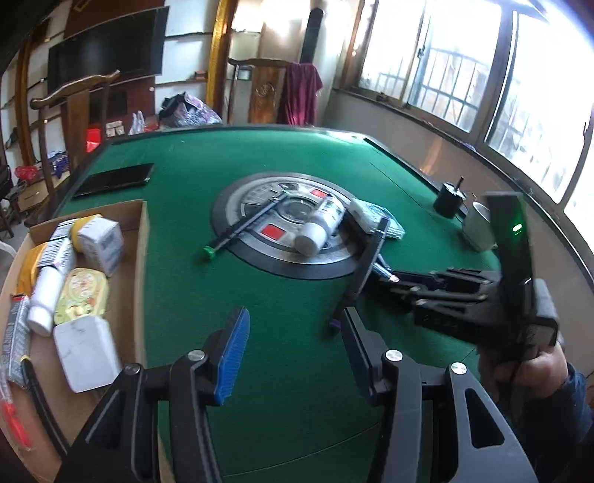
[request] How far into the scene is the cardboard box at column 139, row 260, counting from the camera?
A) 8.5 cm B) 16.5 cm
[reply] B
[request] How far into the scene is the white mug at column 481, row 227, counting from the camera?
A) 30.0 cm B) 17.2 cm
[reply] A
[request] How far into the scene is the bottle at column 319, row 225, counting from the camera?
A) 34.7 cm B) 50.6 cm C) 23.8 cm
[reply] C
[request] How far into the scene is the black phone at column 115, row 180, counting from the camera?
A) 5.2 cm B) 28.1 cm C) 9.1 cm D) 16.0 cm
[reply] B
[request] How far into the scene is the spot at column 251, row 414, counting from the camera?
A) 5.7 cm B) 27.7 cm C) 12.6 cm
[reply] C
[request] How far into the scene is the spot at column 330, row 242, counting from the camera?
A) 26.7 cm B) 56.9 cm
[reply] A
[request] Depth to the spot at column 237, row 431, please.
A) 11.5 cm B) 7.4 cm C) 4.8 cm
[reply] A
